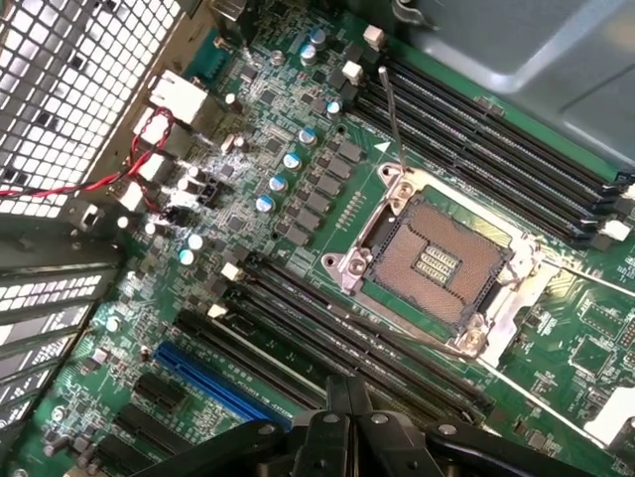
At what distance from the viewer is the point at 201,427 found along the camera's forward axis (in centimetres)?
21.1

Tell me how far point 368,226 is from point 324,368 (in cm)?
7.7

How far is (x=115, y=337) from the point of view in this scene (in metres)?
0.215

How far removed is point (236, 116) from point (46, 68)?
9.5cm

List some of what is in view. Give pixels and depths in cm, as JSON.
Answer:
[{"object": "open CPU socket", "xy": [437, 259], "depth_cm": 20.5}]

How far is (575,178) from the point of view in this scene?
0.648 feet

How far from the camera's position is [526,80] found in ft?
0.603

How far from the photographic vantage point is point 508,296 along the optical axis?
7.68 inches

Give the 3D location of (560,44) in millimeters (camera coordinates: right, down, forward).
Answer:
(96, -79, 153)

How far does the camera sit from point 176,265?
0.213 m

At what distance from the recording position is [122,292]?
215mm

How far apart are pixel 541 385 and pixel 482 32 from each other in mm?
176

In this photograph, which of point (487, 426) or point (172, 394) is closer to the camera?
point (487, 426)

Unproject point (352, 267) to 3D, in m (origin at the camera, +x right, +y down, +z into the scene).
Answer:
(0.018, 0.013, 0.201)

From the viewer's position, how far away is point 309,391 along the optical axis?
0.201 metres

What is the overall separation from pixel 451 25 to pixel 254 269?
0.154 metres
